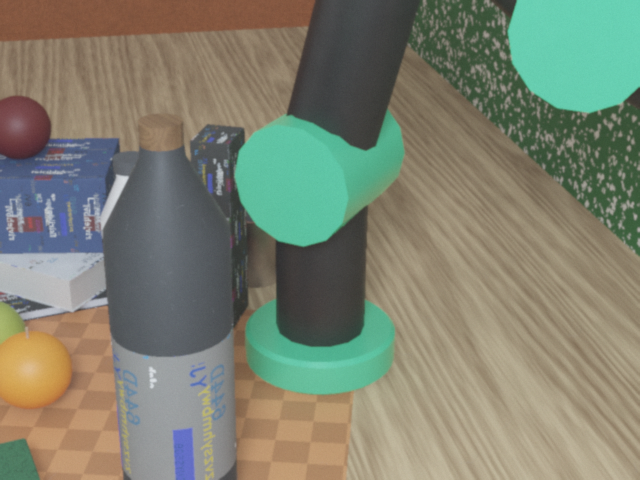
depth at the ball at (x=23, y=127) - 112 cm
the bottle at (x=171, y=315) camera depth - 74 cm
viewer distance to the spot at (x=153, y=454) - 79 cm
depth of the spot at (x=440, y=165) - 150 cm
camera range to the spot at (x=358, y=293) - 100 cm
